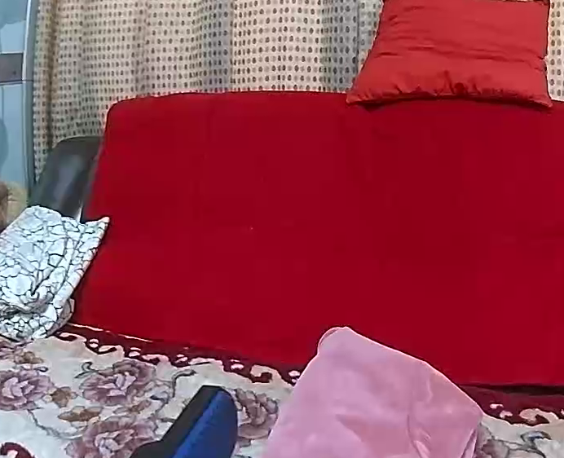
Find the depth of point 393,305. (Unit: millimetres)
Roughly 832 millimetres.
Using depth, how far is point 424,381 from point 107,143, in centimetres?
It's about 98.3 centimetres.
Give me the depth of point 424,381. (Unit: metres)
I'd say 0.539 metres.
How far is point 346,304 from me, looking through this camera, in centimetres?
Close to 86.0 centimetres.
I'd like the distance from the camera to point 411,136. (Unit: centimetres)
The camera is 92.5 centimetres from point 411,136.
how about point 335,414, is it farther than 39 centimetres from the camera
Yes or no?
Yes.
